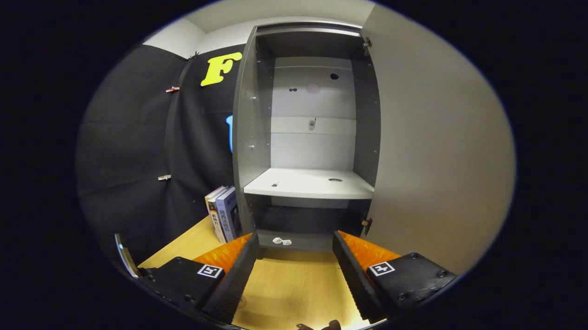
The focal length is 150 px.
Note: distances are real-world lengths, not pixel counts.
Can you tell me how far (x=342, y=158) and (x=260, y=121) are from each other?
0.390m

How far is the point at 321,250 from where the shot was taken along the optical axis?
376mm

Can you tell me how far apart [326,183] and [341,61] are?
0.681 meters

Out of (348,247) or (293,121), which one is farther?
(293,121)

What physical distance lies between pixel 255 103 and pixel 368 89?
1.269 feet

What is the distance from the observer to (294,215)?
1.943ft

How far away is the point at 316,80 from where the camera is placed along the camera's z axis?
0.583 metres

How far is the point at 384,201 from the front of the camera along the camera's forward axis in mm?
298

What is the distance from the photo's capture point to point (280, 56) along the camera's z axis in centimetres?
57.1

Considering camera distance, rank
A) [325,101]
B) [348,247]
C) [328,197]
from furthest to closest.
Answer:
[325,101] → [328,197] → [348,247]

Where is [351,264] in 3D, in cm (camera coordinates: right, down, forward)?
(4.1, 8.1, 7.9)

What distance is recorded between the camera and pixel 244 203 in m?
0.382

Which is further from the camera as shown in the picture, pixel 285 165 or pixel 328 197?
pixel 285 165

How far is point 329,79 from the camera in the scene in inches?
22.73

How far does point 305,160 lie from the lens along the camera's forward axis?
649 mm

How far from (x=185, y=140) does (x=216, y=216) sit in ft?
2.318

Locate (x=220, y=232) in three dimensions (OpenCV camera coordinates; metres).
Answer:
(-0.308, 0.318, 0.506)
